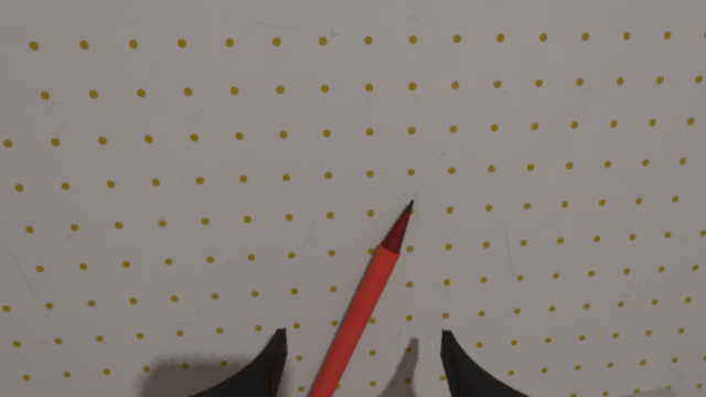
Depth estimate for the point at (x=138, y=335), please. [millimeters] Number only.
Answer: 190
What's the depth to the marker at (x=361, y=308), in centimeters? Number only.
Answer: 18.3
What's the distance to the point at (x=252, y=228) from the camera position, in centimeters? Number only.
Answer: 18.0
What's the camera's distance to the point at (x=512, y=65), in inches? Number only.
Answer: 6.7
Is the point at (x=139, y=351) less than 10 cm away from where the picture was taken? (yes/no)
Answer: No.
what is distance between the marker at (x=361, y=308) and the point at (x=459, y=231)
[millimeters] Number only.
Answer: 59
